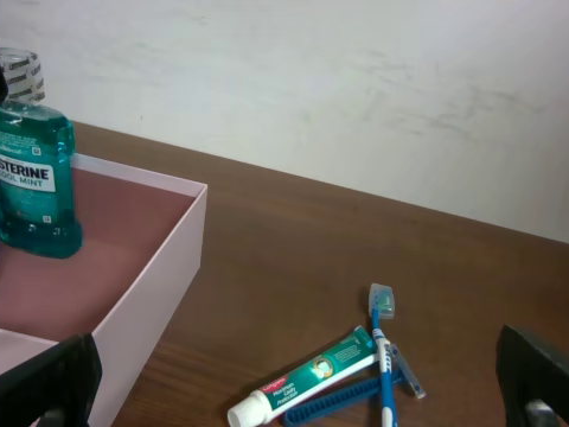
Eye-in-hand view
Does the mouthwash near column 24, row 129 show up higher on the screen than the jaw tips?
Yes
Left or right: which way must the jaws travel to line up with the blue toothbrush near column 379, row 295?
right
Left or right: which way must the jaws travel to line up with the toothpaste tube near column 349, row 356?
right
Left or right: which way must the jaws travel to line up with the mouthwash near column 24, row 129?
left
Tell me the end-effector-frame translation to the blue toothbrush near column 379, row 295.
Right 93 millimeters / down 160 millimeters / forward 239 millimeters
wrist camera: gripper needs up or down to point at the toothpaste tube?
down
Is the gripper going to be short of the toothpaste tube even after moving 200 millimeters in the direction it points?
No
